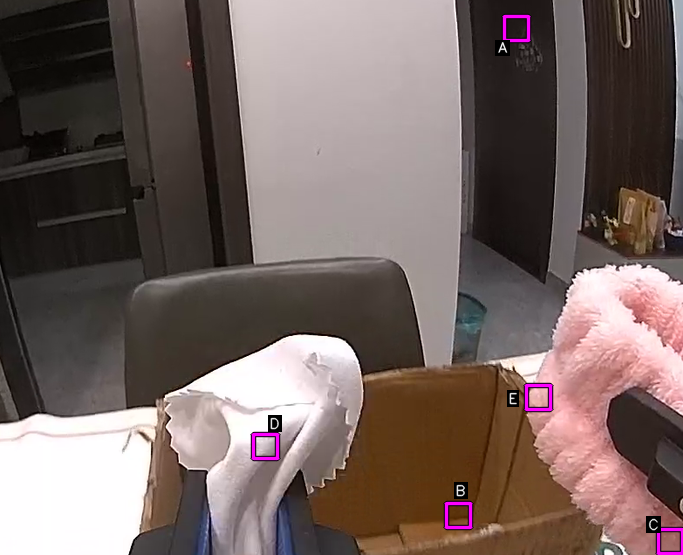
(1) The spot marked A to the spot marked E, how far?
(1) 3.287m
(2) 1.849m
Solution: 1
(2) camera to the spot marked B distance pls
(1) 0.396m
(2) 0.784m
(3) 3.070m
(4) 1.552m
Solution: 1
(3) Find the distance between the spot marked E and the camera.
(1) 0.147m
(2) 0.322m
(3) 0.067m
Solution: 1
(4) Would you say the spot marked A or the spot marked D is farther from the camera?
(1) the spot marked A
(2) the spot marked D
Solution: 1
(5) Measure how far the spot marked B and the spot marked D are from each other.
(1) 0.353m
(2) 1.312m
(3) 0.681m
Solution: 1
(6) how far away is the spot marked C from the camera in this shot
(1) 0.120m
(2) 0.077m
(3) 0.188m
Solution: 1
